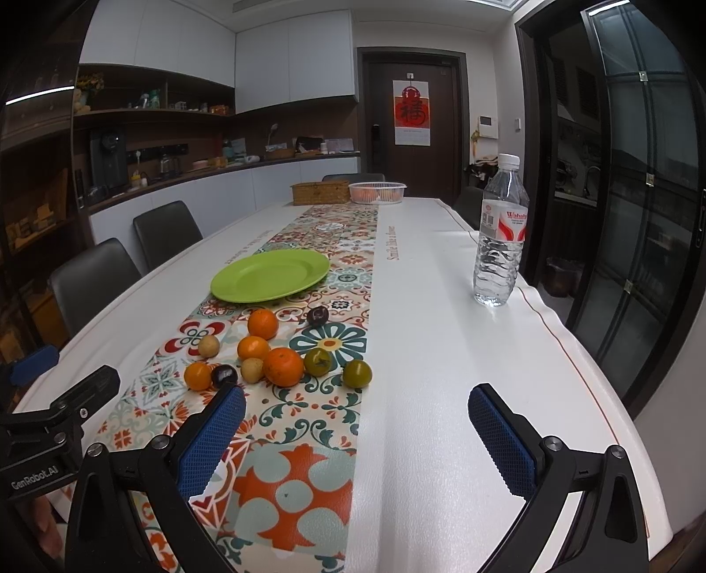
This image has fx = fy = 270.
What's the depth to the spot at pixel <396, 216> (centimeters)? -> 89.3 cm
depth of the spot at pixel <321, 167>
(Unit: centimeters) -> 194.9 cm
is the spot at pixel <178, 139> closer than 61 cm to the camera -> no
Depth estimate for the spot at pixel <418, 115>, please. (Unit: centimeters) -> 202.9 cm
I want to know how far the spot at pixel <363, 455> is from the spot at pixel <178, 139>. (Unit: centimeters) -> 232.3 cm
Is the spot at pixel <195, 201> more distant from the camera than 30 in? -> yes
